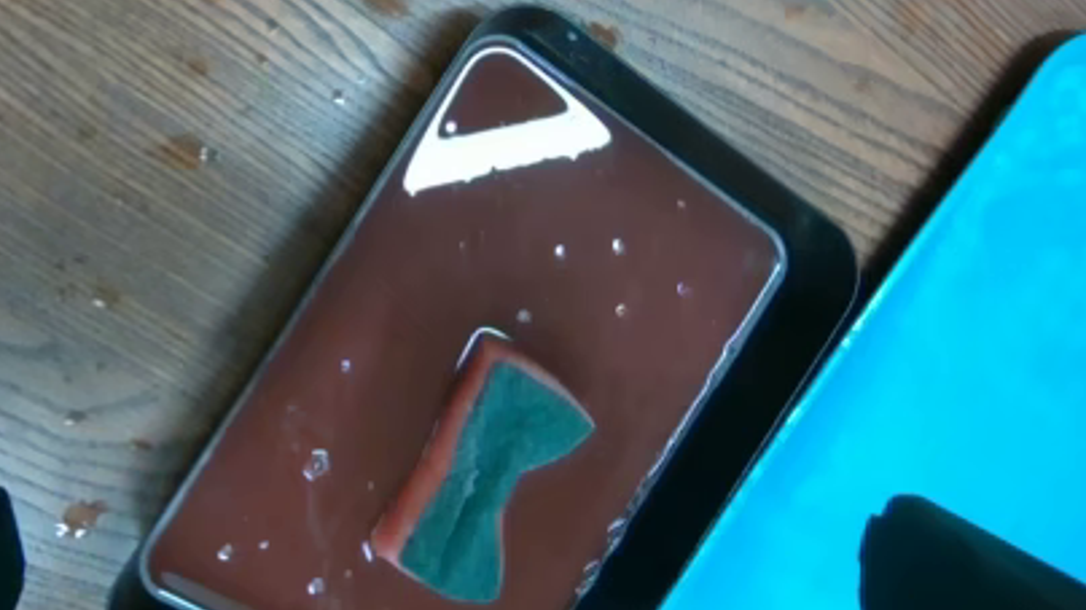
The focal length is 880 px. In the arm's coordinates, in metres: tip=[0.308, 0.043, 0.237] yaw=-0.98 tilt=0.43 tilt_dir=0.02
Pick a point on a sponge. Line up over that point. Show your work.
Sponge: at (514, 423)
Spot straight below the gripper: (285, 250)
Offset right in the picture ~ 0.089 m
Offset up in the picture ~ -0.069 m
Picture right, in the arm's axes = (cos(yaw), sin(yaw)) = (cos(-0.98), sin(-0.98)) = (0.557, -0.830)
Picture up, in the arm's axes = (-sin(yaw), cos(yaw)) = (0.830, 0.557)
Move = offset right * picture right + offset up * picture up = 0.089 * (0.557, -0.830) + (-0.069) * (0.830, 0.557) = (-0.008, -0.112) m
New position = tip + move = (0.308, 0.043) + (-0.008, -0.112) = (0.300, -0.069) m
Distance to move = sqrt((-0.008)**2 + (-0.112)**2) = 0.112 m
Lined up already (within 0.02 m)? 0.112 >= 0.02, so no
